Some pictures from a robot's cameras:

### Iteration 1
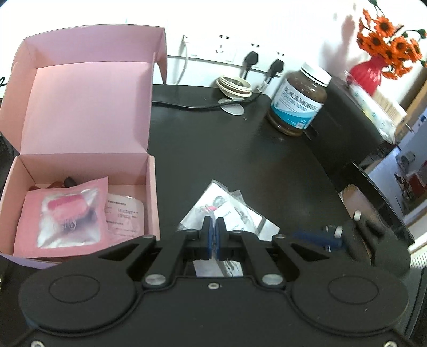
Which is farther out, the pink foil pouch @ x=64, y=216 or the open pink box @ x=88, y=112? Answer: open pink box
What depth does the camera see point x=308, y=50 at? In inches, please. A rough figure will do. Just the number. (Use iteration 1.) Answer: 17
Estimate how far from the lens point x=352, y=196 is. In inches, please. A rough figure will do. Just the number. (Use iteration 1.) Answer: 15

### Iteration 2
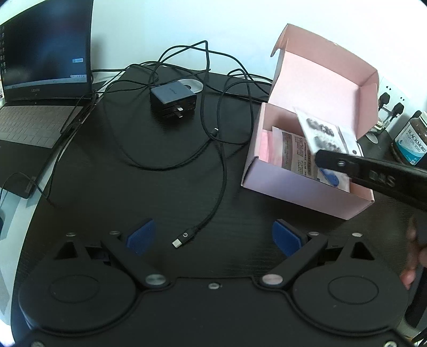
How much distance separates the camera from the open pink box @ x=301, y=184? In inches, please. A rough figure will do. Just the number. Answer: 8
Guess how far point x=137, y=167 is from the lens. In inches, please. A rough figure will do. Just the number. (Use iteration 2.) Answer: 9
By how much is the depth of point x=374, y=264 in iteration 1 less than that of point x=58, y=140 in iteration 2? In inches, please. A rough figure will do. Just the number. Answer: 5
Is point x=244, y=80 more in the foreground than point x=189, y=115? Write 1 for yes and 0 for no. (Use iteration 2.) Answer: 0
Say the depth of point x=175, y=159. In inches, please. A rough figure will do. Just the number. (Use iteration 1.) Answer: 11
